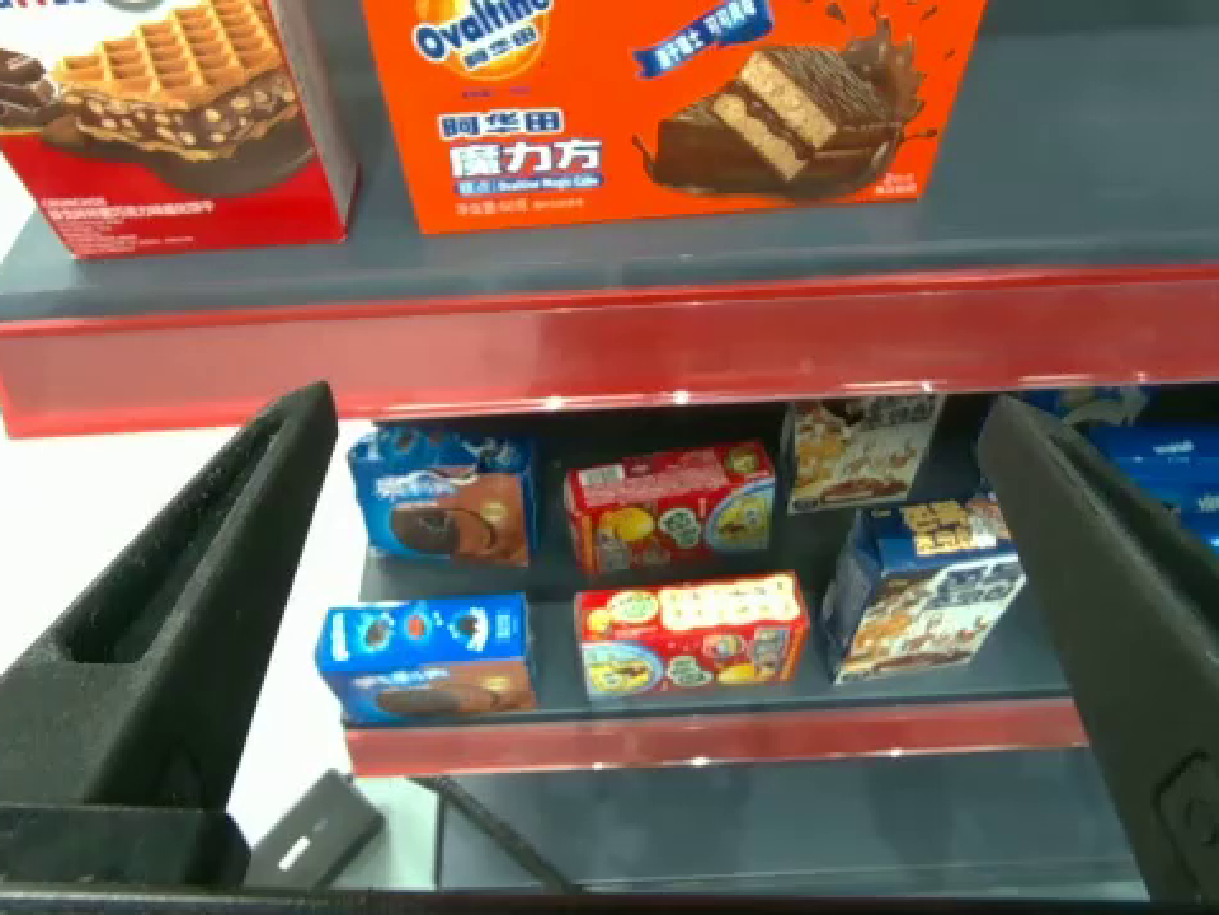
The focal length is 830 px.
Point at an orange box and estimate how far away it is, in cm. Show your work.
Pixel: (587, 113)
Endpoints: (392, 116), (945, 116)
Span in pixels = 945 − 392 = 553 px
Actual span ≈ 16.5 cm
Depth = focal length × actual span ÷ span in pixels = 830 × 16.5 ÷ 553 = 24.8 cm
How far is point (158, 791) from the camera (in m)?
0.076
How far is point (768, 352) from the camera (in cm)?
27.2
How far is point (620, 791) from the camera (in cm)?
79.4
